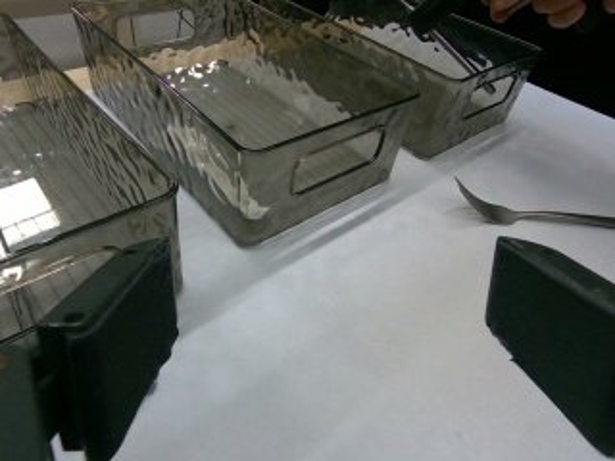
depth of the spot at 346,256
Answer:
Approximately 11.1 inches.
depth of the spot at 175,141
Answer:
Approximately 11.1 inches.
depth of the fork @ 565,219
Answer:
Approximately 13.3 inches.
depth of the spot at 308,314
Answer:
Approximately 9.6 inches.
depth of the spot at 183,264
Answer:
Approximately 10.2 inches.
depth of the spot at 541,281
Answer:
Approximately 3.2 inches.
